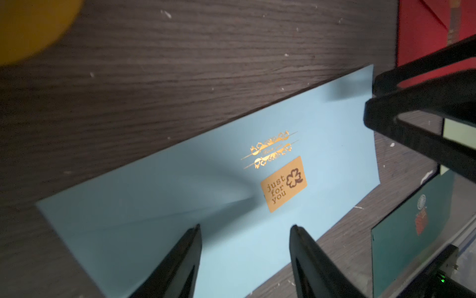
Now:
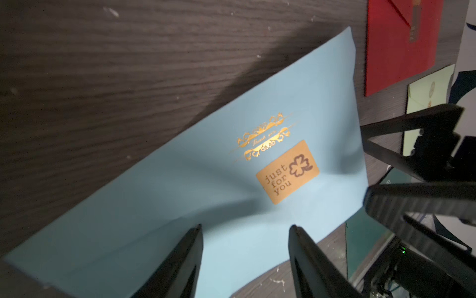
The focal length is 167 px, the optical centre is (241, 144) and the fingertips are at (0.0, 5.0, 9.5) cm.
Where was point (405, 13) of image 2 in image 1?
[441, 15]
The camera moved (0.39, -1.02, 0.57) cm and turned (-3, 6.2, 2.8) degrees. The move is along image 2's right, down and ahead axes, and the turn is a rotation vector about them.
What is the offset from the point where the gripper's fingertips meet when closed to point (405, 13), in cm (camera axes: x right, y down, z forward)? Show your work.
Match in image 1: (441, 15)
Lens distortion: small
Corrected for the turn = (441, 15) rotated by (3, -6.2, -2.8) degrees = (403, 7)
Shift in y = 7 − 13 = -6 px, too small to triangulate
Estimated depth ≈ 17.4 cm
Right of the camera ≈ 17.2 cm
Down from the camera ≈ -12.9 cm
Offset = (right, down, depth) − fingertips = (17.2, -12.9, 17.4) − (0.0, 5.0, 9.5) = (17.2, -17.9, 7.9) cm
Between the fingers? no
